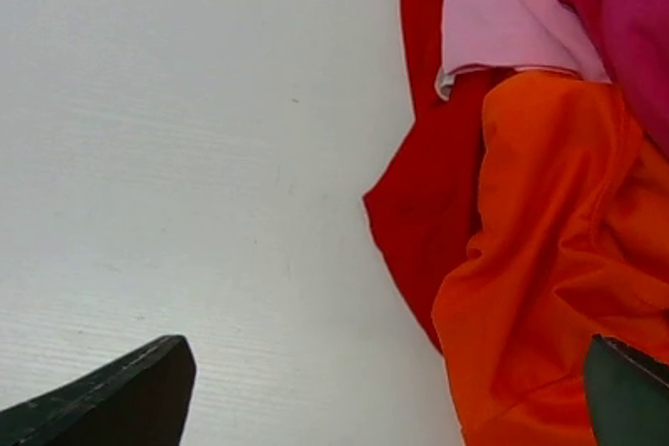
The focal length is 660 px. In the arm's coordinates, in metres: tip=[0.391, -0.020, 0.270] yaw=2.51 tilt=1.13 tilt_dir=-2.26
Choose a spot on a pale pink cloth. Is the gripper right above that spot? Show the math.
Pale pink cloth: pixel (502, 19)
Spot straight below the gripper: (343, 408)
Offset right in the picture ≈ 0.085 m
Offset up in the picture ≈ 0.213 m
Picture right, in the arm's axes = (cos(yaw), sin(yaw)) = (cos(2.51), sin(2.51)) = (-0.807, 0.590)
Picture up, in the arm's axes = (-sin(yaw), cos(yaw)) = (-0.590, -0.807)
Move = offset right × picture right + offset up × picture up = 0.085 × (-0.807, 0.590) + 0.213 × (-0.590, -0.807) = (-0.194, -0.122) m
Goal = tip + move = (0.391, -0.020) + (-0.194, -0.122) = (0.197, -0.142) m
Distance to move = √((-0.194)² + (-0.122)²) = 0.229 m
Lined up (within 0.02 m)? 0.229 ≥ 0.02, so no
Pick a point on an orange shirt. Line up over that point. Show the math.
Orange shirt: pixel (596, 243)
Spot straight below the gripper: (343, 408)
Offset right in the picture ≈ 0.128 m
Offset up in the picture ≈ 0.080 m
Picture right, in the arm's axes = (cos(yaw), sin(yaw)) = (cos(2.51), sin(2.51)) = (-0.807, 0.590)
Picture up, in the arm's axes = (-sin(yaw), cos(yaw)) = (-0.590, -0.807)
Move = offset right × picture right + offset up × picture up = 0.128 × (-0.807, 0.590) + 0.080 × (-0.590, -0.807) = (-0.150, 0.011) m
Goal = tip + move = (0.391, -0.020) + (-0.150, 0.011) = (0.241, -0.009) m
Distance to move = √((-0.150)² + 0.011²) = 0.150 m
Lined up before the move (within 0.02 m)? 0.150 ≥ 0.02, so no
